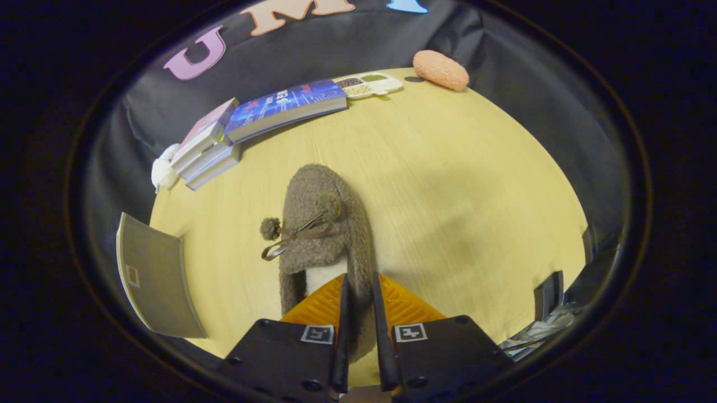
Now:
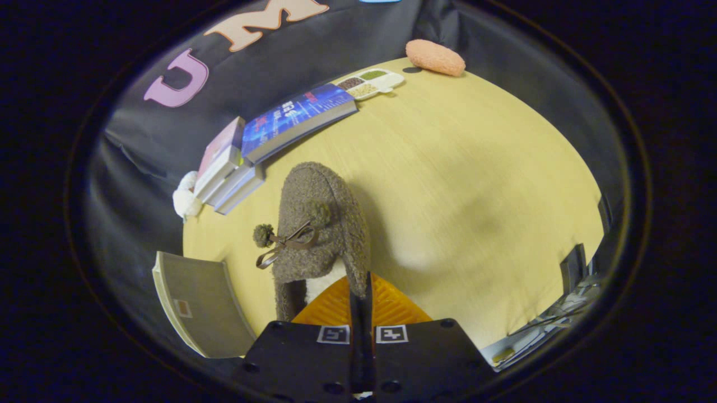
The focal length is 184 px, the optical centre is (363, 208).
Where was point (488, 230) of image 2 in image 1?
[455, 245]
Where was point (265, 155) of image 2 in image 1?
[246, 136]
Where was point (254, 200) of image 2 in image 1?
[224, 179]
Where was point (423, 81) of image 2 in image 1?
[421, 91]
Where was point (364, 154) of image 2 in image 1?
[341, 149]
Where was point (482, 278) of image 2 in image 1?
[440, 296]
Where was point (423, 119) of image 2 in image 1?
[410, 125]
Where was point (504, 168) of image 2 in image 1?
[484, 185]
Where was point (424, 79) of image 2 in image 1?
[423, 89]
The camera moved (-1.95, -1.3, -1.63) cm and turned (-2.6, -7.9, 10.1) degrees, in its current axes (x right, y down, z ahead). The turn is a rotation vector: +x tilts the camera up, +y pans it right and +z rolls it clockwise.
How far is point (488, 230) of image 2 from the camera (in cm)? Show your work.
Same point in image 1: (455, 245)
Lens distortion: too large to triangulate
Depth ≈ 20.2 cm
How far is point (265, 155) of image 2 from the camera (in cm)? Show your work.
Same point in image 1: (246, 136)
Lens distortion: too large to triangulate
Depth ≈ 34.6 cm
